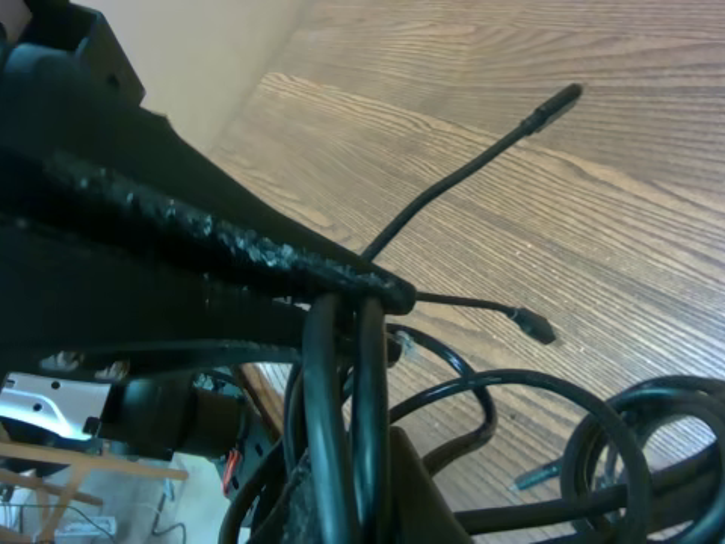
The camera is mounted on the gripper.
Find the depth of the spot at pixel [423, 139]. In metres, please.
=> Close to 0.537 metres.
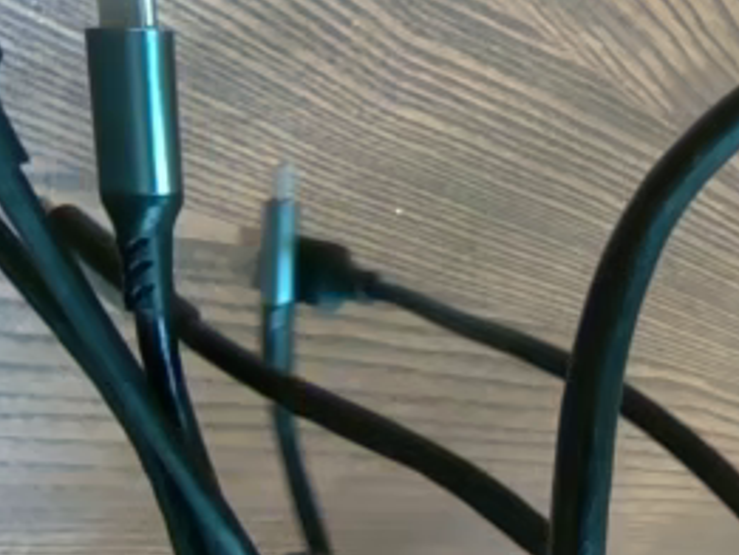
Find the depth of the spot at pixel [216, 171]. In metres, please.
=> Close to 0.262 metres.
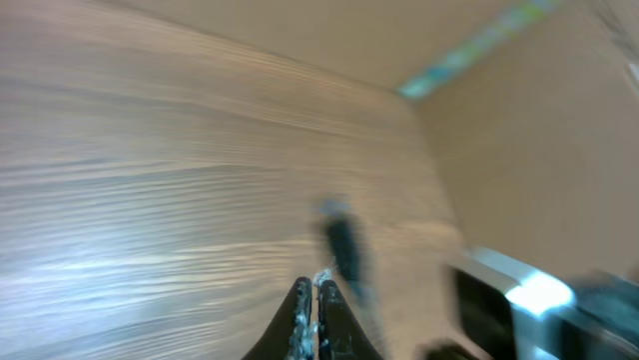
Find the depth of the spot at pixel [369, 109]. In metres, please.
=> Close to 0.798 metres.
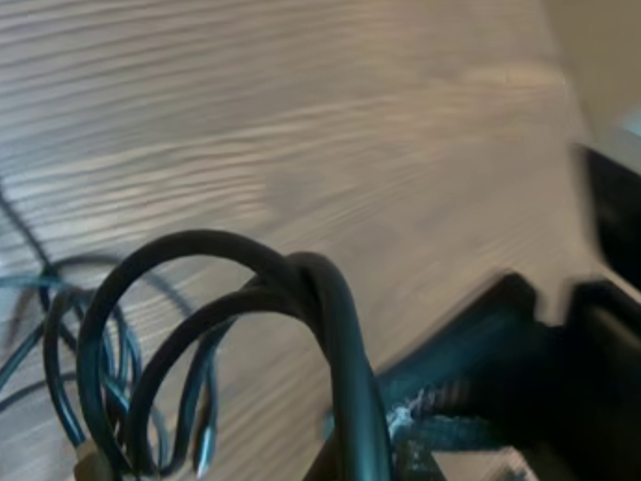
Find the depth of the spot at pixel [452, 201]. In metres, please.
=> Close to 0.578 metres.
